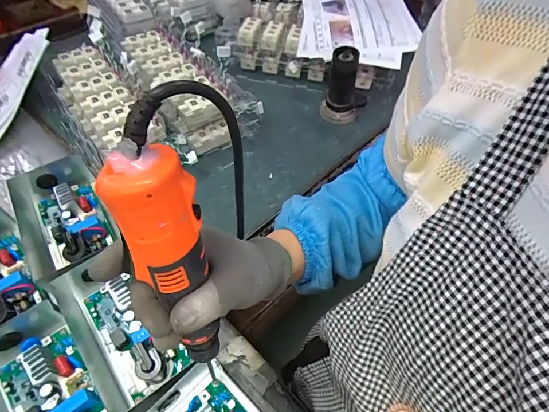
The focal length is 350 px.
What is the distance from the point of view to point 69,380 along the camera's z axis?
1.321ft

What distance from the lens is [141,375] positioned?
376 mm

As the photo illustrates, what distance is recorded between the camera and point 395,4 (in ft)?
2.753

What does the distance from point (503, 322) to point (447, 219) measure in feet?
0.179

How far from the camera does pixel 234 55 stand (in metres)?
0.850

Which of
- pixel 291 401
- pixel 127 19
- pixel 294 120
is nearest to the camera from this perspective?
pixel 291 401

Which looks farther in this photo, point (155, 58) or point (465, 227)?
point (155, 58)

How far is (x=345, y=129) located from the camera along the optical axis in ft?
2.430

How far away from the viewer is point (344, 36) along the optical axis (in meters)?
0.773

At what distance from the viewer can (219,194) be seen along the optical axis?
619 mm

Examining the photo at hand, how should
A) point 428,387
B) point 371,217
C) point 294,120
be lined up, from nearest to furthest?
1. point 428,387
2. point 371,217
3. point 294,120

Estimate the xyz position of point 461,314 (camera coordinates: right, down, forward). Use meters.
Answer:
(0.094, 0.055, 0.174)

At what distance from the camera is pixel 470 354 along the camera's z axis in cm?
16.8

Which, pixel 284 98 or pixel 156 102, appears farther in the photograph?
pixel 284 98

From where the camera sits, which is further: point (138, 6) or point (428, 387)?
point (138, 6)

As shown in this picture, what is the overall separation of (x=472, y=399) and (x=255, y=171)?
531 mm

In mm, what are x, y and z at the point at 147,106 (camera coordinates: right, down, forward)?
(-60, -47, 170)

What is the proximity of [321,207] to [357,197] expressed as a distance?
0.055 meters

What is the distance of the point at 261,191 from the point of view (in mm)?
622

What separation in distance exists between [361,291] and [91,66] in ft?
2.499

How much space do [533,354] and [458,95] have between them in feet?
0.451

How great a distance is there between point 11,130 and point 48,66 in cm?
15.2

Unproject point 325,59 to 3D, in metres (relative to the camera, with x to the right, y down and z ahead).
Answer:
(0.107, -0.307, 0.756)
